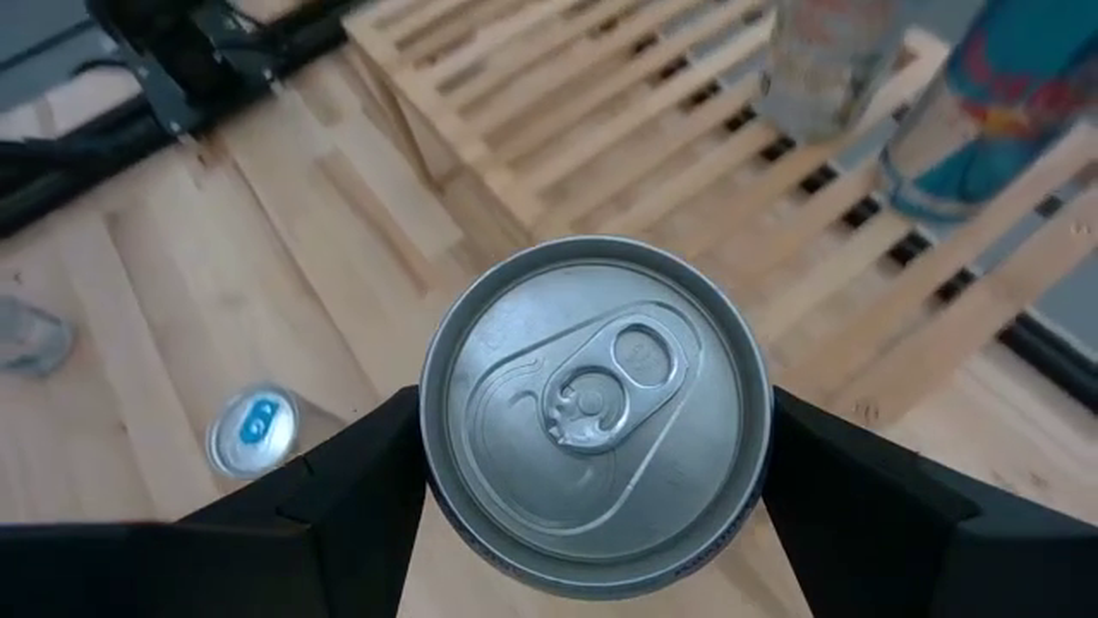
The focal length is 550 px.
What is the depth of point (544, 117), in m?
0.32
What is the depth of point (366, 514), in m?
0.07
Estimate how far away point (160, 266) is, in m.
0.51
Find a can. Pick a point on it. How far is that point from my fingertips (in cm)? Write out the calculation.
Where the fingertips would meet: at (597, 408), depth ≈ 10.9 cm
Can: at (596, 393), depth ≈ 9.2 cm
Ahead = object depth - fingertip depth = 9.2 - 10.9 = -1.7 cm
Right of the fingertips ≈ -0.2 cm
Down from the fingertips ≈ -0.5 cm
Straight-line distance = √(ahead² + right² + down²) = √((-1.7)² + (-0.2)² + (-0.5)²) = 1.8 cm
